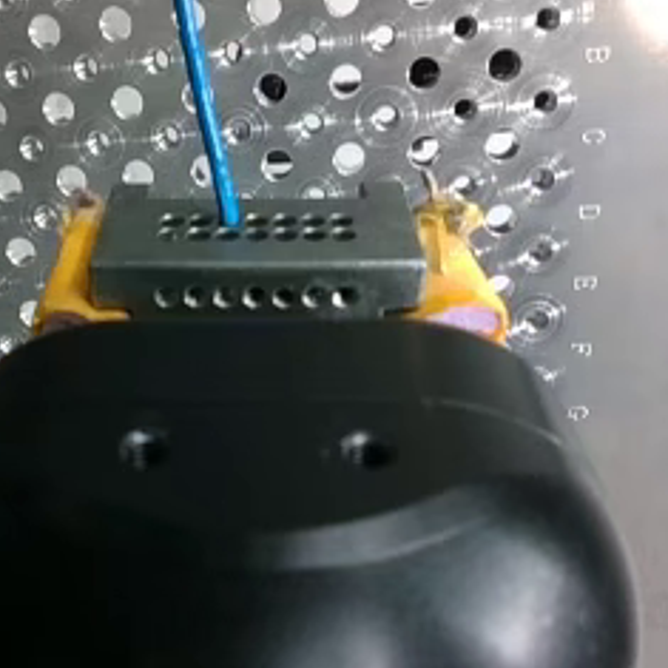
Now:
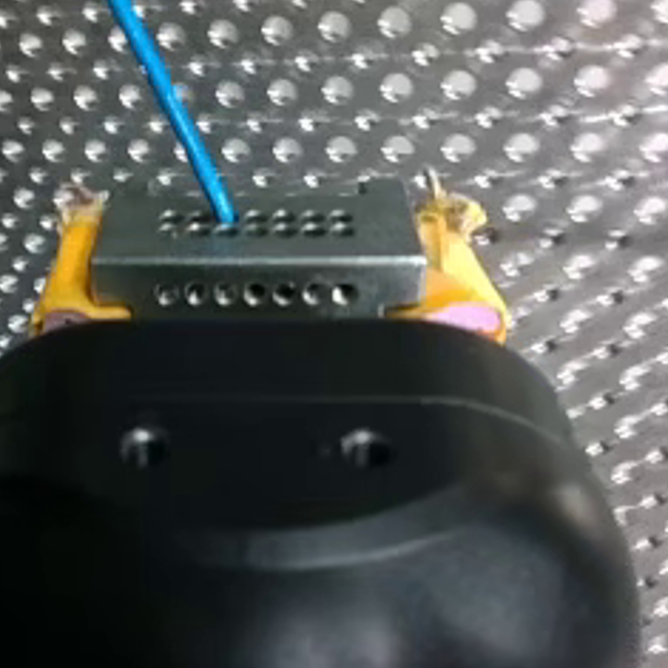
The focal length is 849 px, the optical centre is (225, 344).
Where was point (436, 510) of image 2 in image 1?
on the gripper
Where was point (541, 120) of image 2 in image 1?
out of view
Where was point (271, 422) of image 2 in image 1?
on the gripper
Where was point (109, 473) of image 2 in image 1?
on the gripper
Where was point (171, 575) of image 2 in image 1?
on the gripper
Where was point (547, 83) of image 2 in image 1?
out of view
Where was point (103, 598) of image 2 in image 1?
on the gripper
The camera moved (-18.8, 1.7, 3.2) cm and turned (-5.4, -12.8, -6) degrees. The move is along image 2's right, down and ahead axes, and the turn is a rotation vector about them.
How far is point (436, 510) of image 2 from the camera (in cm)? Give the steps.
In image 1: it moves with the camera, so can't triangulate
Estimated depth ≈ 7.2 cm
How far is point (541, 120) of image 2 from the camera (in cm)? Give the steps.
In image 1: out of view, so can't triangulate
Estimated depth ≈ 27.4 cm
